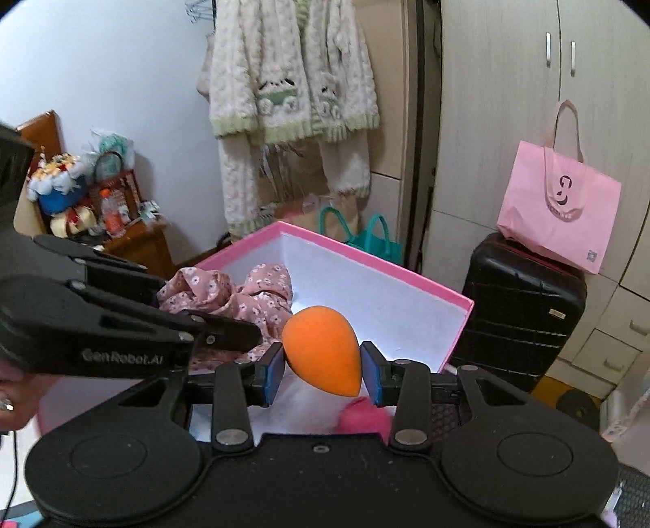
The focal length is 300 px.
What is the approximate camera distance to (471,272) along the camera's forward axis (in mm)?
732

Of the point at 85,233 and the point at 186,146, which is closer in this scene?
the point at 85,233

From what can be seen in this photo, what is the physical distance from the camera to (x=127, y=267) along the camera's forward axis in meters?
0.167

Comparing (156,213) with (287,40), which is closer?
(287,40)

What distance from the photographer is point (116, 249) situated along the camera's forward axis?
2.809ft

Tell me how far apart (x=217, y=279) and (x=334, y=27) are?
0.975m

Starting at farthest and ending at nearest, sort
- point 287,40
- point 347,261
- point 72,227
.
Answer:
1. point 72,227
2. point 287,40
3. point 347,261

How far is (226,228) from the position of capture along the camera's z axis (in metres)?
1.569

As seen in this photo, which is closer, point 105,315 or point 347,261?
point 105,315

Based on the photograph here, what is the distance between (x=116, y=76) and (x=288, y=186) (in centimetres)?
98.7

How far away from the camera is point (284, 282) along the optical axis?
0.673 ft

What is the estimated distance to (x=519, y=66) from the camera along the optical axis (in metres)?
0.515

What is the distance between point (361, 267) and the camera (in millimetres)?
262

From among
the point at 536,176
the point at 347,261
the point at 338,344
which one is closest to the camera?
the point at 338,344

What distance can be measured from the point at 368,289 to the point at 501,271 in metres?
0.574

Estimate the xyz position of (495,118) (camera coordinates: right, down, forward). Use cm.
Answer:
(48.6, -45.7, 64.9)

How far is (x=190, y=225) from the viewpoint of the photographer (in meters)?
1.408

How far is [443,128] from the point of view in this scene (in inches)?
30.36

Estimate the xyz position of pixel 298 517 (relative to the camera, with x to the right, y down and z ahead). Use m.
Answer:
(-0.003, 0.037, 0.037)

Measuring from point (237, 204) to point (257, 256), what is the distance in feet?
2.211

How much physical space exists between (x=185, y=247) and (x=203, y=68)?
892 millimetres

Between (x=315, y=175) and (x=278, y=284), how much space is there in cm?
120.1

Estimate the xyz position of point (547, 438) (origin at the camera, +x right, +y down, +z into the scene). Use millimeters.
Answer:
(49, 34, 45)
